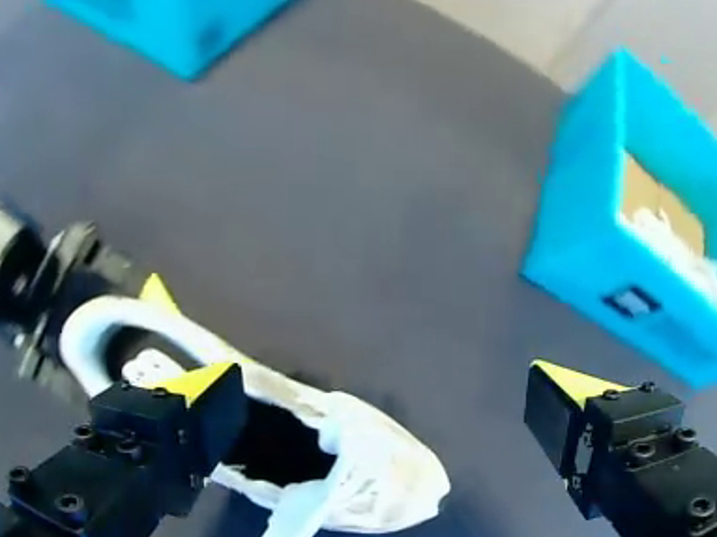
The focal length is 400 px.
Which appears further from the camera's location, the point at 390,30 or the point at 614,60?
the point at 390,30

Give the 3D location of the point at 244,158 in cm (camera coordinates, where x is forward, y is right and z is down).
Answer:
(35.8, -11.1, -10.4)

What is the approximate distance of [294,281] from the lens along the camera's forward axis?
0.337m

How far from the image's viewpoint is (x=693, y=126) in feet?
1.238

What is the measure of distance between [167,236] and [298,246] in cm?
12.0

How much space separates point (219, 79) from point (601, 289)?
0.455 metres

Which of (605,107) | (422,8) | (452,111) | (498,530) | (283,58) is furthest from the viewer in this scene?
(422,8)

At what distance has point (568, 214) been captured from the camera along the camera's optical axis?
0.340 m

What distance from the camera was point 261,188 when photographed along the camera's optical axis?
35.3cm

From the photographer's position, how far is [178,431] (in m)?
0.075

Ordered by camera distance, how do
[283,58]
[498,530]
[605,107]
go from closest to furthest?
[498,530] < [605,107] < [283,58]

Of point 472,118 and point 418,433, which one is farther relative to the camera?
point 472,118

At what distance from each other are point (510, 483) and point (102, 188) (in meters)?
0.482

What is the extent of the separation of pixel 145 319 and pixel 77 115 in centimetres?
27.8

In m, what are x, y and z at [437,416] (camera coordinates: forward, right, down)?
(0.331, 0.068, 0.133)

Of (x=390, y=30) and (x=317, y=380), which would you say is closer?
(x=317, y=380)

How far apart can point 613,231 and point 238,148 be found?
344 millimetres

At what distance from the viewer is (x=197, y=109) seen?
1.179ft

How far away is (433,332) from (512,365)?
9.0 cm

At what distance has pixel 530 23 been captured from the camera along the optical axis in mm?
1227

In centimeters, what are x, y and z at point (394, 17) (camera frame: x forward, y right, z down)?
(46.4, 4.5, -34.4)

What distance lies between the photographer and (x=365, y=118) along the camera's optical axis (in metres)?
0.401

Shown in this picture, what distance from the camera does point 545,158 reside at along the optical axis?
0.449m
